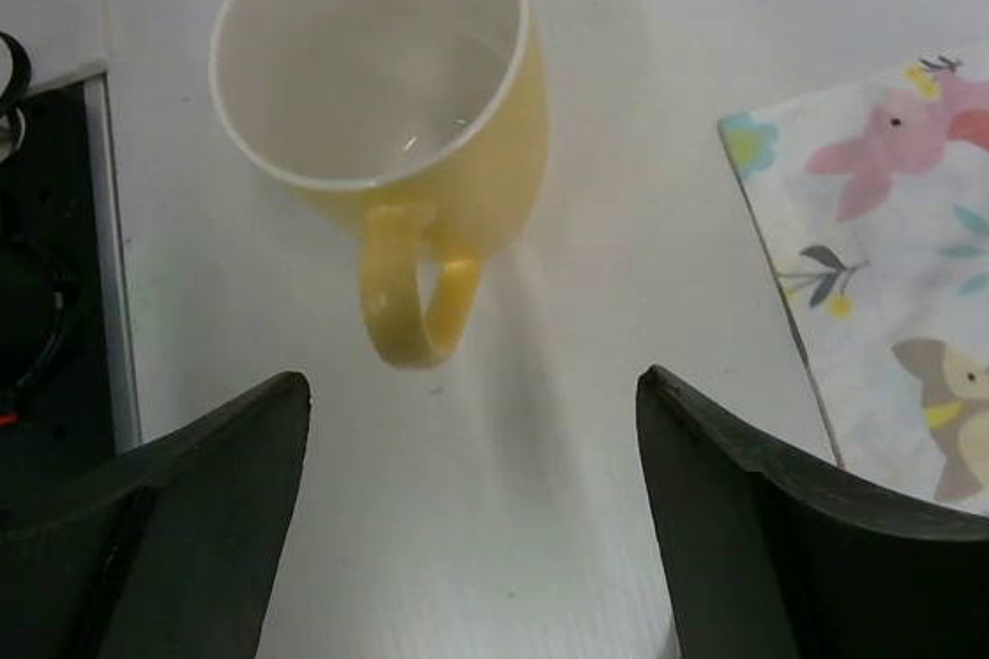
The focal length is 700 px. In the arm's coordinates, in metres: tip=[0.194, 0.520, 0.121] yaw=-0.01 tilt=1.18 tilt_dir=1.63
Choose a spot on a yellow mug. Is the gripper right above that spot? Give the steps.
Yellow mug: at (378, 83)
Spot straight below the gripper: (525, 429)
Offset right in the image ≈ -0.039 m
Offset up in the image ≈ 0.108 m
Image right, in the arm's axes = (cos(yaw), sin(yaw)) = (cos(-0.01), sin(-0.01)) = (1.000, -0.010)
Image up, in the arm's axes = (-sin(yaw), cos(yaw)) = (0.010, 1.000)
Move = offset right × image right + offset up × image up = -0.039 × (1.000, -0.010) + 0.108 × (0.010, 1.000) = (-0.038, 0.108) m
New position = tip + move = (0.194, 0.520) + (-0.038, 0.108) = (0.156, 0.628) m
Length of the move = √((-0.038)² + 0.108²) = 0.114 m
Lined up (within 0.02 m)? 0.114 ≥ 0.02, so no
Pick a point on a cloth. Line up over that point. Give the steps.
Cloth: at (901, 189)
Spot straight below the gripper: (525, 429)
Offset right in the image ≈ 0.128 m
Offset up in the image ≈ 0.073 m
Image right, in the arm's axes = (cos(yaw), sin(yaw)) = (cos(-0.01), sin(-0.01)) = (1.000, -0.010)
Image up, in the arm's axes = (-sin(yaw), cos(yaw)) = (0.010, 1.000)
Move = offset right × image right + offset up × image up = 0.128 × (1.000, -0.010) + 0.073 × (0.010, 1.000) = (0.129, 0.072) m
New position = tip + move = (0.194, 0.520) + (0.129, 0.072) = (0.323, 0.592) m
Length of the move = √(0.129² + 0.072²) = 0.148 m
Already lined up (within 0.02 m)? 0.148 ≥ 0.02, so no
